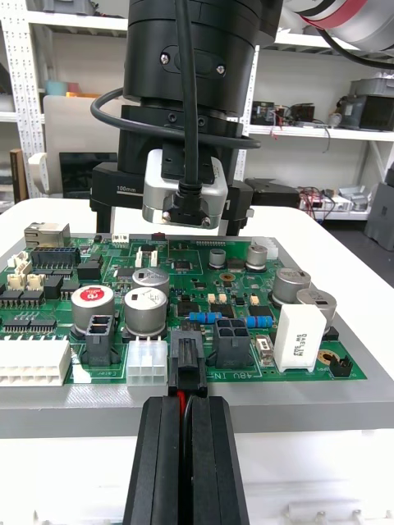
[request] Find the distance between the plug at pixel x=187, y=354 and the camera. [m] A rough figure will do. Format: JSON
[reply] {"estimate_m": 0.11}
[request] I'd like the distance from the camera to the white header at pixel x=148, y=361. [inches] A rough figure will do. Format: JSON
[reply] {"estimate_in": 4}
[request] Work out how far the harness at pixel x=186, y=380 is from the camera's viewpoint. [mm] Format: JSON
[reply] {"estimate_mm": 106}
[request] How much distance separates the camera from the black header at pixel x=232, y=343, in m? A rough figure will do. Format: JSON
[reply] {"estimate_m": 0.12}
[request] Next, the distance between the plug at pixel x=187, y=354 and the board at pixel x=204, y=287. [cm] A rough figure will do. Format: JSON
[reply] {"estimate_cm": 7}
